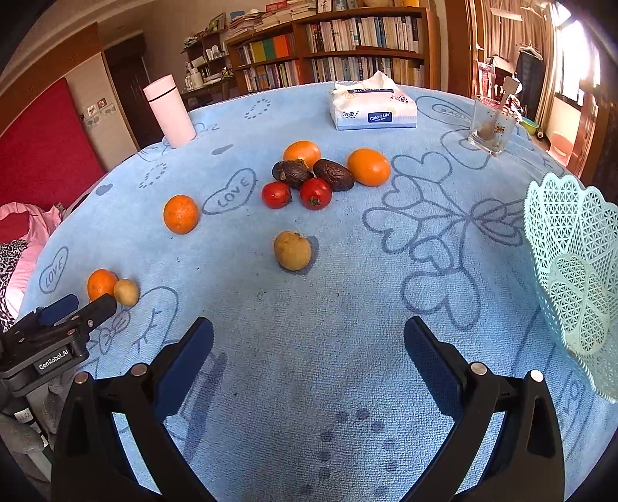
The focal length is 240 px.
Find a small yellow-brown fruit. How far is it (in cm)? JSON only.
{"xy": [292, 250], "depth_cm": 16.2}
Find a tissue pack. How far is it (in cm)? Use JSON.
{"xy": [374, 103], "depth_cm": 27.6}
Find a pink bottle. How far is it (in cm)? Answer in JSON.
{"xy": [164, 98], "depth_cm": 31.9}
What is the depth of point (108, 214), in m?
0.262
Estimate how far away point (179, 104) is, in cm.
35.5
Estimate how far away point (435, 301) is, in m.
0.140
